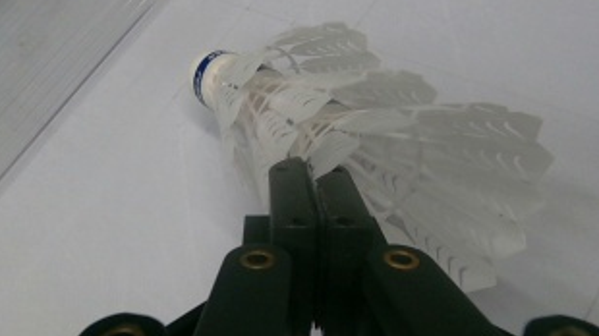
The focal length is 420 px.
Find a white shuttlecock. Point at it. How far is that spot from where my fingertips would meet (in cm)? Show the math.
Where the fingertips would meet: pixel (304, 215), depth ≈ 11.2 cm
White shuttlecock: pixel (447, 163), depth ≈ 12.4 cm
Forward = object depth - fingertip depth = 12.4 - 11.2 = 1.2 cm
Right of the fingertips ≈ 4.3 cm
Down from the fingertips ≈ -1.5 cm
Distance = √(forward² + right² + down²) = √(1.2² + 4.3² + (-1.5)²) = 4.7 cm
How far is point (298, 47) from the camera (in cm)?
15.4
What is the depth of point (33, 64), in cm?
25.3
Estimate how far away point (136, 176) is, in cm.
19.1
